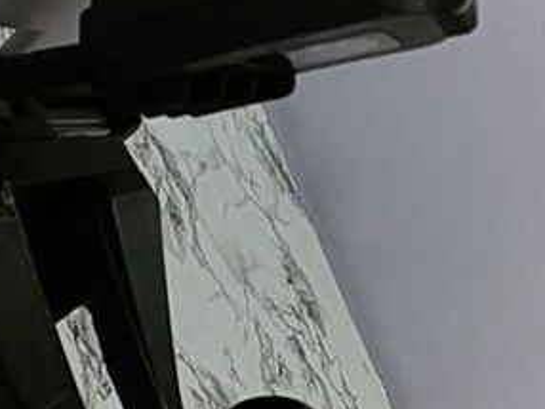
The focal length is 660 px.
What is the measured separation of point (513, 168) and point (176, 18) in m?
0.59

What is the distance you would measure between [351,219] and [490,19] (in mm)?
263

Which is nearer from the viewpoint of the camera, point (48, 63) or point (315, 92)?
point (48, 63)

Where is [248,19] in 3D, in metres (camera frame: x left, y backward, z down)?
(0.003, -0.077, -0.022)

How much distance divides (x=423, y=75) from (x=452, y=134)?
73mm

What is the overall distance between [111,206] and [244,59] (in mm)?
51

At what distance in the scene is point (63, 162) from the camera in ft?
0.39

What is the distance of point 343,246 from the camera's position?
72.2 cm

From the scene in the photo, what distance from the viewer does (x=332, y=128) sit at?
2.415 feet

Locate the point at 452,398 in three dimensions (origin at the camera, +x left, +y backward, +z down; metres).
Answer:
(-0.184, -0.643, 0.203)

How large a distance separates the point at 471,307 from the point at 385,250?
112mm

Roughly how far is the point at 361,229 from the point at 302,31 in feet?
2.11

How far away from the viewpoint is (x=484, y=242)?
0.63m

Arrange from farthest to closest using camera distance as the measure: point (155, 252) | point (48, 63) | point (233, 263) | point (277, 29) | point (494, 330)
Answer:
point (494, 330), point (233, 263), point (155, 252), point (48, 63), point (277, 29)

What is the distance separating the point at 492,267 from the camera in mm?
625

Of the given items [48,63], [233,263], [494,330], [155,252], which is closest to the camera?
[48,63]

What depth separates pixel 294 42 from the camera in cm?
8.0

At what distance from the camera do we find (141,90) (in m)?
0.09

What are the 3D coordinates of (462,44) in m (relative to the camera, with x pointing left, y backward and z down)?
(-0.196, -0.651, -0.168)

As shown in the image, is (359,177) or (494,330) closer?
(494,330)

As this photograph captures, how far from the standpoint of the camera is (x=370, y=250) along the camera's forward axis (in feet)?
2.31

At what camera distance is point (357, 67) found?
721mm
